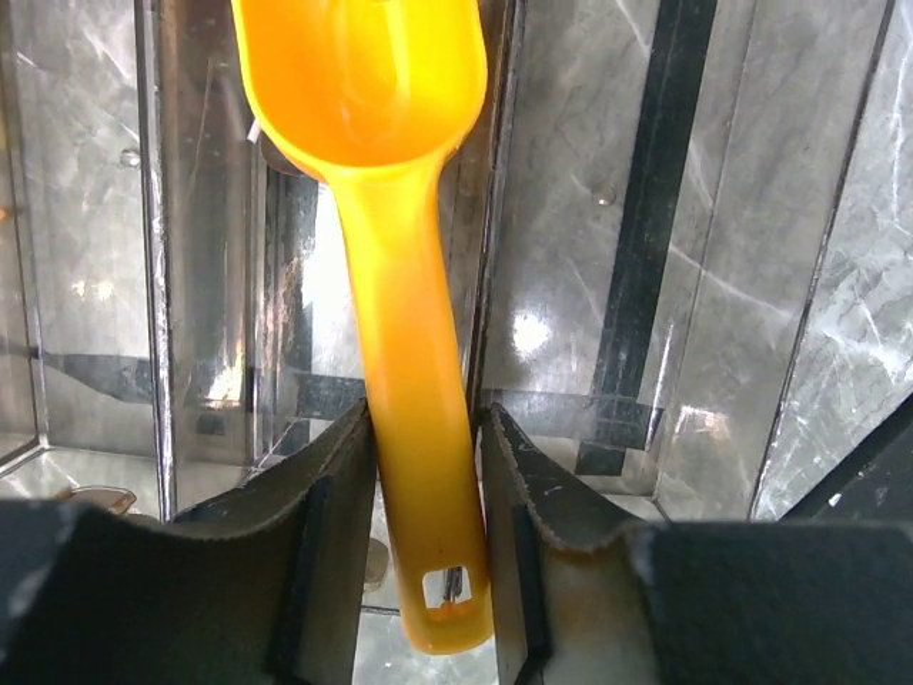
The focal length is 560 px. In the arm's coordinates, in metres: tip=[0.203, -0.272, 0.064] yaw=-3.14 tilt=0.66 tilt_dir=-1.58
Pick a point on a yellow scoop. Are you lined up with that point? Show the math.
Yellow scoop: at (365, 89)
Going straight down, the gripper lands at: (432, 412)
Gap right in the image ≈ -0.018 m
Gap up in the image ≈ 0.083 m
Image right, in the arm's axes = (cos(yaw), sin(yaw)) = (cos(-3.14), sin(-3.14)) = (-1.000, -0.002)
Image up, in the arm's axes = (-sin(yaw), cos(yaw)) = (0.002, -1.000)
Move = gap right × image right + gap up × image up = -0.018 × (-1.000, -0.002) + 0.083 × (0.002, -1.000) = (0.018, -0.083) m
Goal = tip + move = (0.203, -0.272) + (0.018, -0.083) = (0.221, -0.355) m
Length of the move = √(0.018² + (-0.083)²) = 0.085 m
Lined up (within 0.02 m)? 0.085 ≥ 0.02, so no
